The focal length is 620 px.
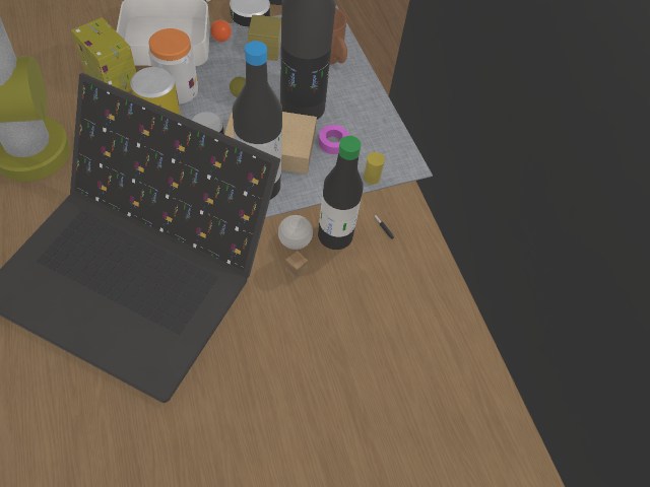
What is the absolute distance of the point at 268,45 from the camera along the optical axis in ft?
4.031

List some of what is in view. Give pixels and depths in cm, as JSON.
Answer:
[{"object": "ball", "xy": [295, 231], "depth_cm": 98.2}, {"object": "block", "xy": [296, 265], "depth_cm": 97.1}, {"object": "can", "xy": [247, 9], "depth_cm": 128.8}, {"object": "bottle", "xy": [259, 109], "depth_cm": 89.6}]

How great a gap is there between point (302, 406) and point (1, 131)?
2.124 ft

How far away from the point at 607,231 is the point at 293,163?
1.906ft

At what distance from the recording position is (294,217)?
0.994 m

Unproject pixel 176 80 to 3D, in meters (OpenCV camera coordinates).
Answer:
(-0.271, -0.296, 1.121)

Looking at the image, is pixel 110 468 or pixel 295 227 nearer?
pixel 110 468

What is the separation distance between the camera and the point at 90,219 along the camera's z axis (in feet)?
3.320

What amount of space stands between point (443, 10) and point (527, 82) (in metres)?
0.385

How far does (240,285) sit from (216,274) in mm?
42

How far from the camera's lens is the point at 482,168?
59.07 inches

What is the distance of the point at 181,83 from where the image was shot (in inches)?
44.51

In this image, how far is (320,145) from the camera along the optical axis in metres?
1.141

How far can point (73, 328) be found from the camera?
91.0 cm

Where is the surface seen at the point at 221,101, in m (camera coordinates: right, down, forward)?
(-0.199, -0.273, 1.189)

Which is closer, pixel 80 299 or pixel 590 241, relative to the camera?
pixel 80 299

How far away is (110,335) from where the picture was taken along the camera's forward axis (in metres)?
0.908
